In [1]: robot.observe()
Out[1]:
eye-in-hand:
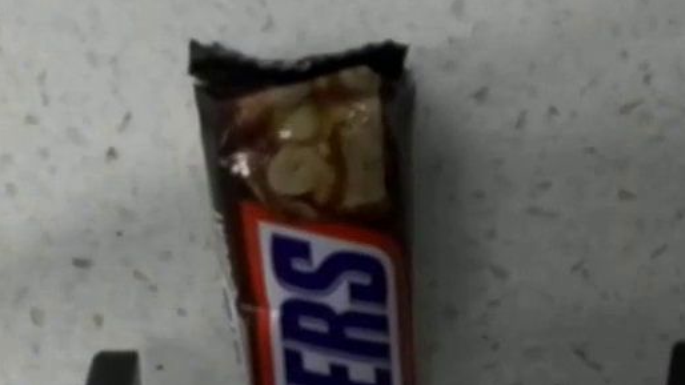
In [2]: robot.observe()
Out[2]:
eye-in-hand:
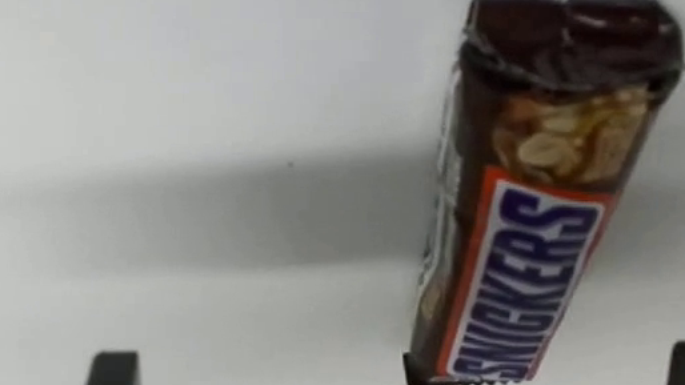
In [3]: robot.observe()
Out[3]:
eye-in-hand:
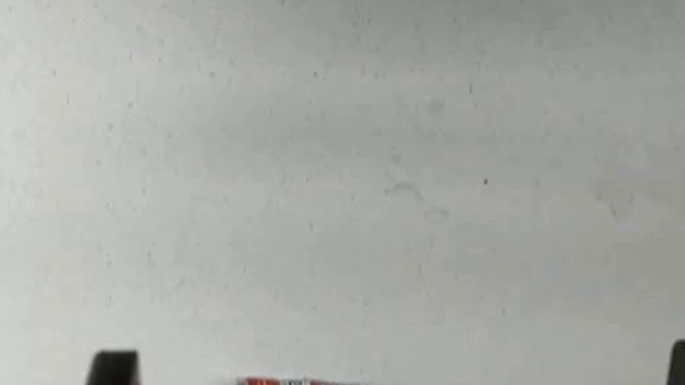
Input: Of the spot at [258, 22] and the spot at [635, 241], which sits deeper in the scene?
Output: the spot at [635, 241]
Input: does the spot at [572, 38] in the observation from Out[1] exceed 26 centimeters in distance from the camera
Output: nope
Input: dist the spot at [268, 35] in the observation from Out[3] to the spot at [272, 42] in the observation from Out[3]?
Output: 0.5 centimeters
